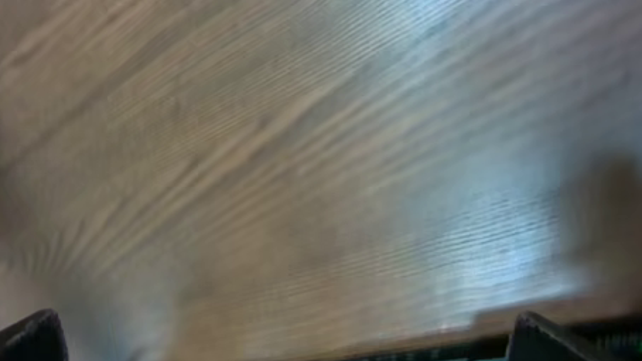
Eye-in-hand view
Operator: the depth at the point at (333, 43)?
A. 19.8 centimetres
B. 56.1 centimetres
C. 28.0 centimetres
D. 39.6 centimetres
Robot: C
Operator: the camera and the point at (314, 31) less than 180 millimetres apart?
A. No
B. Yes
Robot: A
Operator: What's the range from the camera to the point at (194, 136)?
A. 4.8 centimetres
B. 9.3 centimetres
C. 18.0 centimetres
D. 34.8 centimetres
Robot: D
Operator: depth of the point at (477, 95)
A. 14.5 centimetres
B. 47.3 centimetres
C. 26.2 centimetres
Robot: C
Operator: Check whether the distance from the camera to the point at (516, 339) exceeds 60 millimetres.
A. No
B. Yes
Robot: B
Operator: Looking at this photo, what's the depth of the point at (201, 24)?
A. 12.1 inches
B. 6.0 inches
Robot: A
